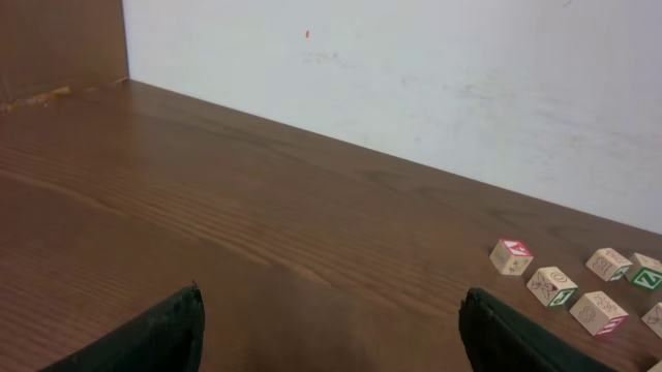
- the surface at 473,254 depth estimate: 41.4 centimeters.
- the surface at 7,239 depth estimate: 29.3 centimeters.
- the surface at 411,147 depth estimate: 59.7 centimeters.
- the surface at 220,149 depth estimate: 50.7 centimeters.
- the surface at 182,324 depth estimate: 8.2 centimeters.
- the surface at 521,349 depth estimate: 6.6 centimeters.
